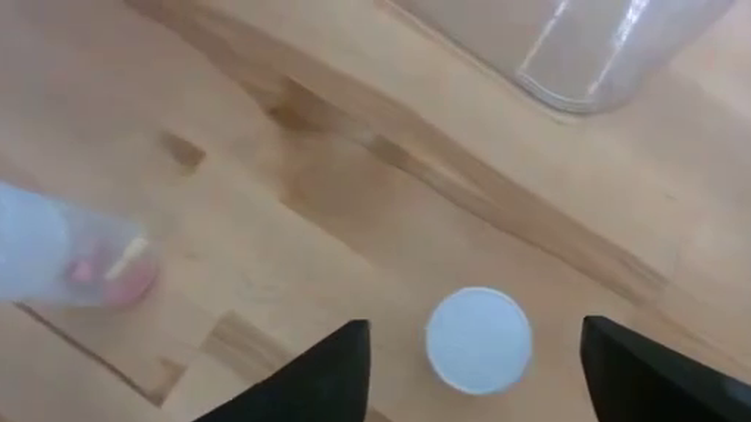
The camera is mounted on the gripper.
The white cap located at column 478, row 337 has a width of 1.0 in.
